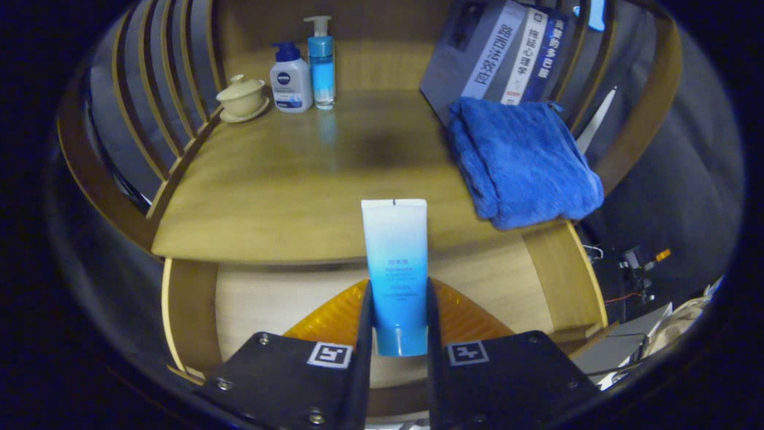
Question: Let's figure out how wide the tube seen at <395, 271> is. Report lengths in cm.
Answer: 3.3 cm

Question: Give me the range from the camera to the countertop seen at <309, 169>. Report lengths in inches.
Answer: 10.3 in

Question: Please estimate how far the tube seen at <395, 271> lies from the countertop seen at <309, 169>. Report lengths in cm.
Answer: 18.7 cm

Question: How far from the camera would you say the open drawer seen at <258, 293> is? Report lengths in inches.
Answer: 10.1 in

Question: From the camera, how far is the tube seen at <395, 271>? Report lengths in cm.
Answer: 12.9 cm

